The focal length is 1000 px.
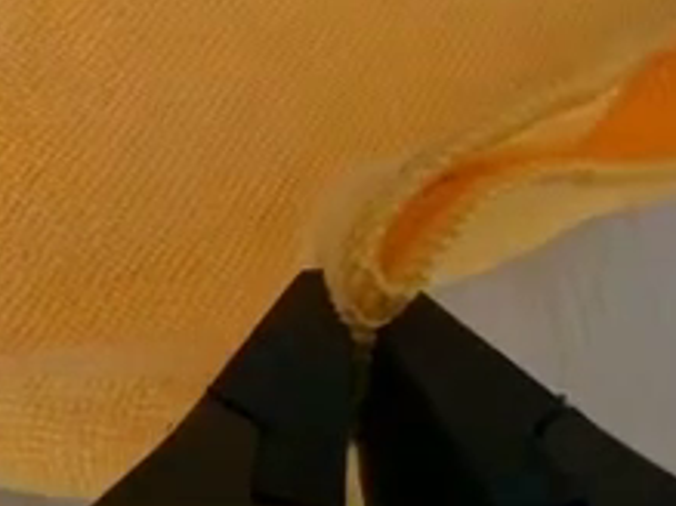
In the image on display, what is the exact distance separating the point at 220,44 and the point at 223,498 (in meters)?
0.143

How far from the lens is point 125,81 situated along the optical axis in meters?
0.185

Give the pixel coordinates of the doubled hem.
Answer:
[560, 186]

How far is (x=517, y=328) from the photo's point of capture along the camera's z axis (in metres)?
0.204

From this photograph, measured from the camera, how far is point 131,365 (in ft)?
0.567

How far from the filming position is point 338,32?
19.9cm

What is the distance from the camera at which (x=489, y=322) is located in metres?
0.202

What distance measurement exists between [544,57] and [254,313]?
0.270 ft

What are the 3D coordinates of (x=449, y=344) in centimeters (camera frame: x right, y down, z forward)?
(0.9, 0.7, 8.7)

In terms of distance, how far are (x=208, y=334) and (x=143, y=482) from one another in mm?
117

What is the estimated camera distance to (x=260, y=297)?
0.601 feet

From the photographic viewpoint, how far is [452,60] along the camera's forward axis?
204mm

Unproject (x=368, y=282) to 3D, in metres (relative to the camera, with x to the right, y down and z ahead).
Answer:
(0.003, 0.003, 0.100)

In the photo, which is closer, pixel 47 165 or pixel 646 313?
pixel 47 165

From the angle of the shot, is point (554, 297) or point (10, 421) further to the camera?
point (554, 297)

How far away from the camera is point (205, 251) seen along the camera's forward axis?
0.182m

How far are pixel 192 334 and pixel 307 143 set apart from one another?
43 mm
